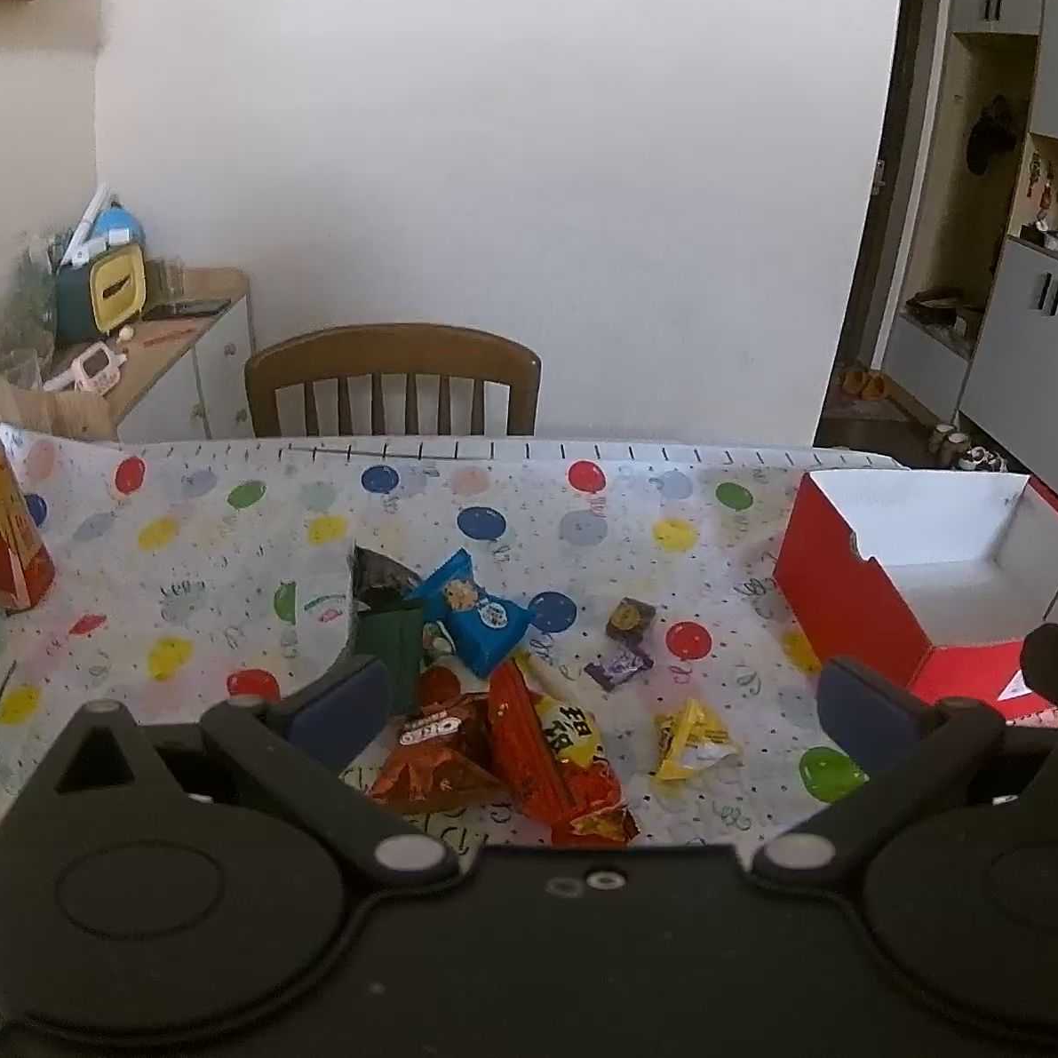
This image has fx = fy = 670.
is the brown Oreo bag at (x=436, y=756) down or up from the balloon-printed cloth at (x=205, y=544) in the photo? select one
a) up b) down
b) down
Take the balloon-printed cloth at (x=205, y=544) as the reference point: in the frame, is the long red-orange wrapper up or down from it?
a) up b) down
b) down
Seen from the camera, does the brown Oreo bag at (x=436, y=756) have to move closer or farther to get over to the balloon-printed cloth at (x=205, y=544)?
a) closer b) farther
b) farther
